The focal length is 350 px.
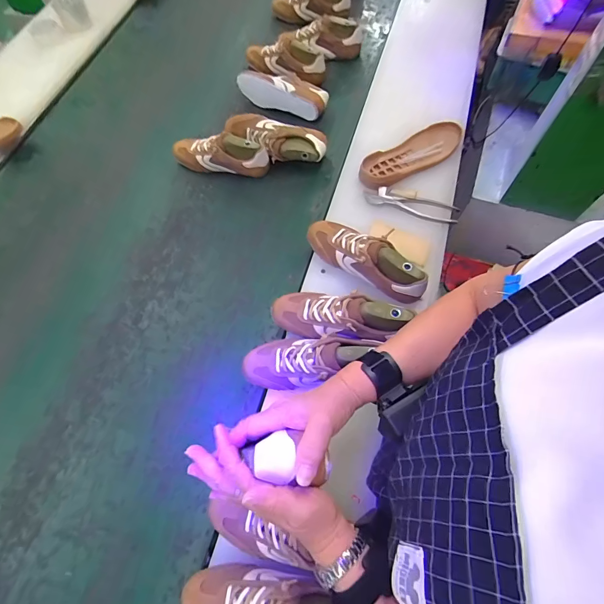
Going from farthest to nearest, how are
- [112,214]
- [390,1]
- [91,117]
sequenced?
[390,1] > [91,117] > [112,214]

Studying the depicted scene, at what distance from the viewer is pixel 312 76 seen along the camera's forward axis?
0.97m

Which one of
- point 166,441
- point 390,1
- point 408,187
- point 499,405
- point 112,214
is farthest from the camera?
point 390,1

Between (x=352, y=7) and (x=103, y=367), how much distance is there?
126.2 centimetres

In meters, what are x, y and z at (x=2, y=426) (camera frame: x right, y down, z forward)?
(-0.546, 0.228, 0.645)

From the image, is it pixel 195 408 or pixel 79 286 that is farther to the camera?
pixel 79 286

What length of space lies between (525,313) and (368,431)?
0.44m

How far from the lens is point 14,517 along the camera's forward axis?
1.903 feet

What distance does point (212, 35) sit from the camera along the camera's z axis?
1111 mm

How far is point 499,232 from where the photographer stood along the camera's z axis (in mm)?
908

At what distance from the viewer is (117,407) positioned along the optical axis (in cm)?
64.7

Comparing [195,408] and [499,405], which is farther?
[195,408]

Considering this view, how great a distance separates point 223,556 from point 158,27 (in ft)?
4.64

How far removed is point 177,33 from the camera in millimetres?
1118

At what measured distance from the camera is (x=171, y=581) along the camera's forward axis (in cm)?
53.2

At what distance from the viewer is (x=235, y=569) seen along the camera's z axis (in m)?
0.47

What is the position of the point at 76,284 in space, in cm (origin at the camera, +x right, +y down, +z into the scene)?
(-48.9, -3.9, 76.8)

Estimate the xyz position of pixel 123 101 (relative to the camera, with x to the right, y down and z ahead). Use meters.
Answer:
(-0.561, -0.632, 1.114)

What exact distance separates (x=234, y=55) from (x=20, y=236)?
33.34 inches

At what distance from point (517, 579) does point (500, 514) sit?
0.03m

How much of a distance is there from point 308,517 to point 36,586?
0.53m

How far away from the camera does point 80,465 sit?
606mm
